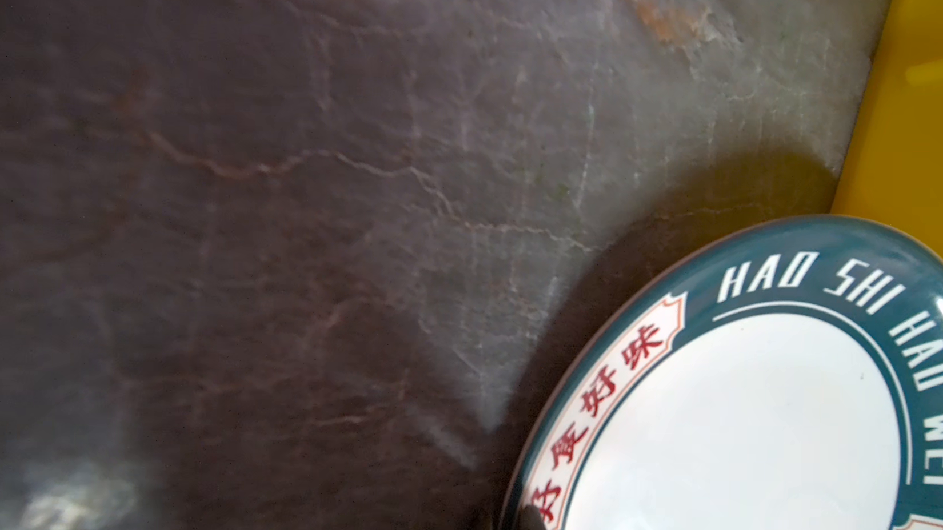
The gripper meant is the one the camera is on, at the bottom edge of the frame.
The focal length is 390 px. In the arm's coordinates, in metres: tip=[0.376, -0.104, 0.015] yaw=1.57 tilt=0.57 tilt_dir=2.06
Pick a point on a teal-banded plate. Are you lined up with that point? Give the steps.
Teal-banded plate: pixel (755, 474)
Going straight down, the gripper lands at: (505, 527)
Offset right in the image ≈ 0.087 m
Offset up in the image ≈ -0.008 m (measured parallel to the ground, though from here the point appears above the landing spot)
Image right, in the arm's axes = (cos(yaw), sin(yaw)) = (cos(1.57), sin(1.57)) = (0.001, 1.000)
Image up, in the arm's axes = (-sin(yaw), cos(yaw)) = (-1.000, 0.001)
Move = offset right · image right + offset up · image up = 0.087 · (0.001, 1.000) + (-0.008) · (-1.000, 0.001) = (0.008, 0.087) m
New position = tip + move = (0.376, -0.104) + (0.008, 0.087) = (0.384, -0.017) m
Length of the move = √(0.008² + 0.087²) = 0.087 m
Lined up (within 0.02 m)? 0.087 ≥ 0.02, so no
